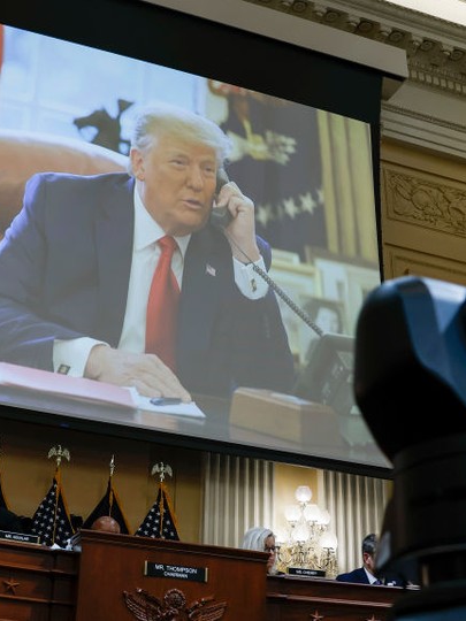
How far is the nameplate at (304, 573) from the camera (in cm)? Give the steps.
Opposite edges: (286, 570), (326, 574)
True span ~ 19.2 cm
Span in pixels = sqrt((326 - 286)**2 + (574 - 570)**2) = 40 px
Focal length ~ 940 px
Distance from the camera = focal length * true span / span in pixels = 940 * 19.2 / 40 = 451.2 cm
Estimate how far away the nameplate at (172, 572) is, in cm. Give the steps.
Opposite edges: (144, 568), (208, 576)
True span ~ 26.7 cm
Span in pixels = sqrt((208 - 144)**2 + (576 - 568)**2) = 64 px
Distance from the camera = focal length * true span / span in pixels = 940 * 26.7 / 64 = 392.2 cm
